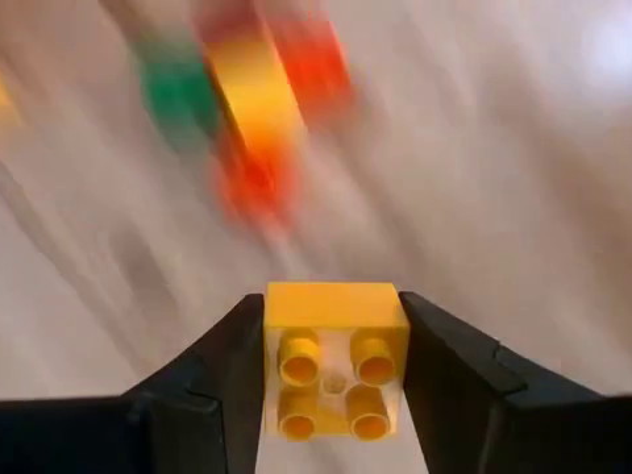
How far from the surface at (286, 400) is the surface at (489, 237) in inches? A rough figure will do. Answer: 7
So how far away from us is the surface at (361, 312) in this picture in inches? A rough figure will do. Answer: 4
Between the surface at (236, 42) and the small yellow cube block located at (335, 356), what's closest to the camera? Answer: small yellow cube block located at (335, 356)
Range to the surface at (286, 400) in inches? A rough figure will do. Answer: 4
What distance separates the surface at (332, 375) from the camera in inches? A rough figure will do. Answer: 4
